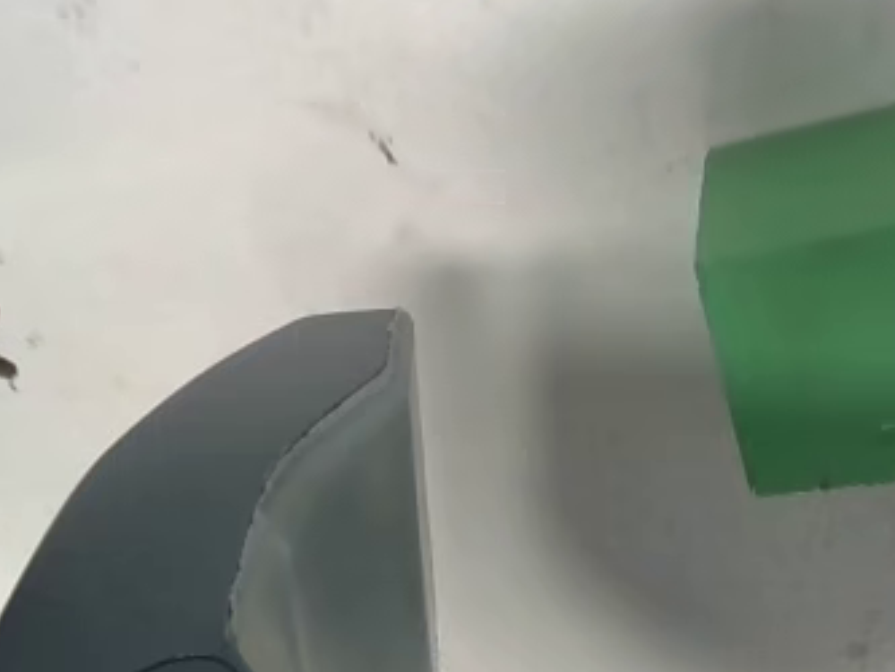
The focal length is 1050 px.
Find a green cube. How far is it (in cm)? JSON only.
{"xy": [866, 243], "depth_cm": 12.9}
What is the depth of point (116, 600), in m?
0.081
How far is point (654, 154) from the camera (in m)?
0.169
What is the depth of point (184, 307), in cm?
21.4
